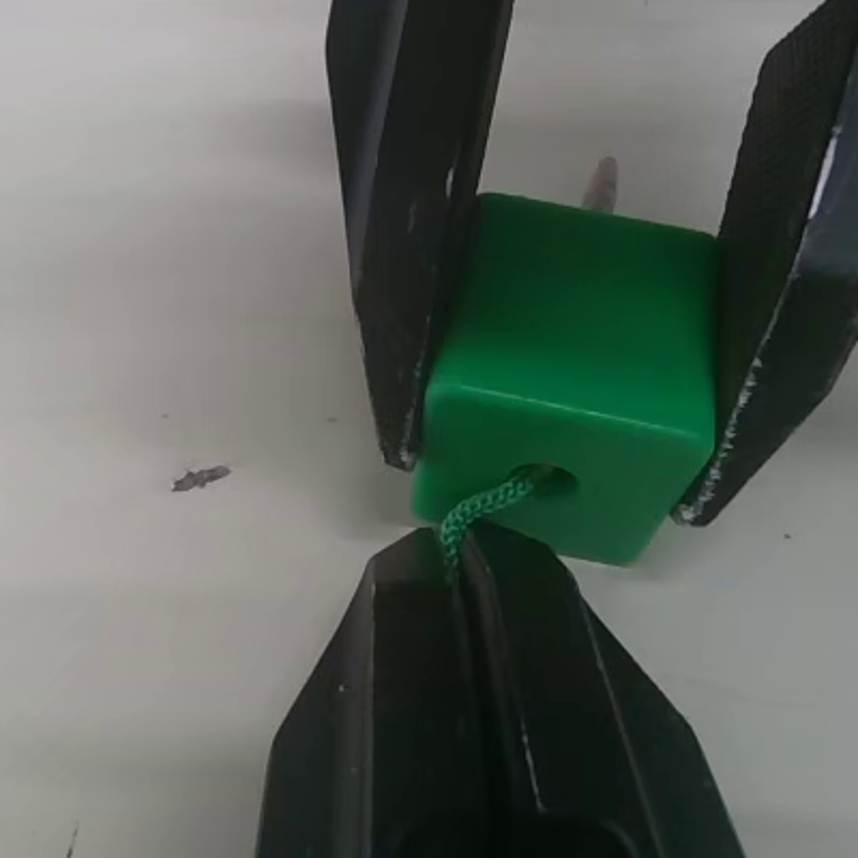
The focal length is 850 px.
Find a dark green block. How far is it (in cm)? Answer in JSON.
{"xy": [573, 380], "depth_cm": 7.7}
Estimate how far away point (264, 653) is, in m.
0.10
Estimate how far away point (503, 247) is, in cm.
8.8
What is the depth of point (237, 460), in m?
0.11
